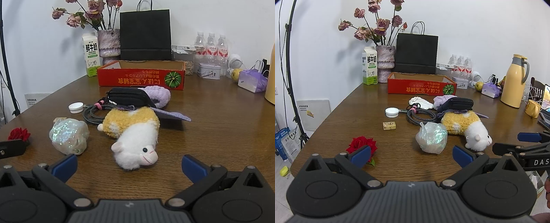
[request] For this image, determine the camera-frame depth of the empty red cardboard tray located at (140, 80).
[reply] The distance from the camera to the empty red cardboard tray located at (140, 80) is 55.9 cm.
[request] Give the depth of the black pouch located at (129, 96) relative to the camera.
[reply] The camera sees the black pouch located at (129, 96) at a depth of 26.4 cm.
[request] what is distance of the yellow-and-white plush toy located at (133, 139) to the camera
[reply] The yellow-and-white plush toy located at (133, 139) appears at a camera distance of 22.0 cm.
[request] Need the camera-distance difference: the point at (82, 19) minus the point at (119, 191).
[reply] Subtracting the depth of the point at (119, 191) from that of the point at (82, 19) gives 48.5 cm.
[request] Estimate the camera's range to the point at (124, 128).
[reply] From the viewpoint of this photo, the point at (124, 128) is 26.2 cm away.
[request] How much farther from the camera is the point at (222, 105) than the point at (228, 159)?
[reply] The additional distance from the camera to the point at (222, 105), beyond the point at (228, 159), is 19.2 cm.
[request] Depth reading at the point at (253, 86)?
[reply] The point at (253, 86) has a depth from the camera of 52.1 cm.
